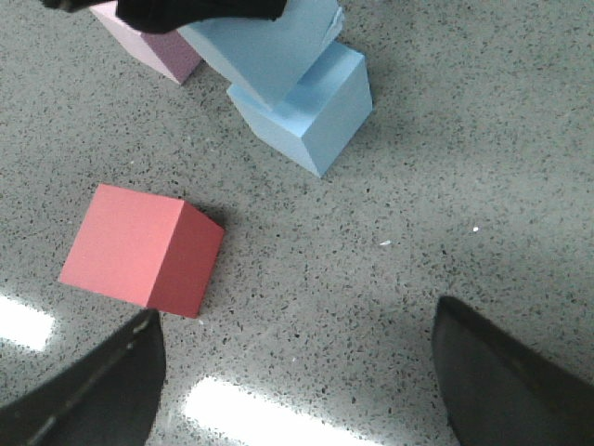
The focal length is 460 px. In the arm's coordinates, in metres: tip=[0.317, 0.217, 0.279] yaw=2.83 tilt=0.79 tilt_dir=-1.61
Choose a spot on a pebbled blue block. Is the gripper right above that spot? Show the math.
Pebbled blue block: at (263, 55)
Going straight down, the gripper lands at: (381, 374)
Offset right in the picture ≈ -0.027 m
Offset up in the picture ≈ 0.131 m
Picture right, in the arm's axes = (cos(yaw), sin(yaw)) = (cos(2.83), sin(2.83)) = (-0.952, 0.307)
Picture up, in the arm's axes = (-sin(yaw), cos(yaw)) = (-0.307, -0.952)
Move = offset right * picture right + offset up * picture up = -0.027 * (-0.952, 0.307) + 0.131 * (-0.307, -0.952) = (-0.015, -0.133) m
New position = tip + move = (0.317, 0.217) + (-0.015, -0.133) = (0.302, 0.084) m
Distance to move = sqrt((-0.015)^2 + (-0.133)^2) = 0.134 m
Lined up (within 0.02 m)? 0.134 >= 0.02, so no
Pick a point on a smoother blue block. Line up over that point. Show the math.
Smoother blue block: at (310, 127)
Going straight down, the gripper lands at: (381, 374)
Offset right in the picture ≈ -0.021 m
Offset up in the picture ≈ 0.128 m
Picture right, in the arm's axes = (cos(yaw), sin(yaw)) = (cos(2.83), sin(2.83)) = (-0.952, 0.307)
Picture up, in the arm's axes = (-sin(yaw), cos(yaw)) = (-0.307, -0.952)
Move = offset right * picture right + offset up * picture up = -0.021 * (-0.952, 0.307) + 0.128 * (-0.307, -0.952) = (-0.019, -0.128) m
New position = tip + move = (0.317, 0.217) + (-0.019, -0.128) = (0.298, 0.089) m
Distance to move = sqrt((-0.019)^2 + (-0.128)^2) = 0.129 m
Already lined up (within 0.02 m)? 0.129 >= 0.02, so no
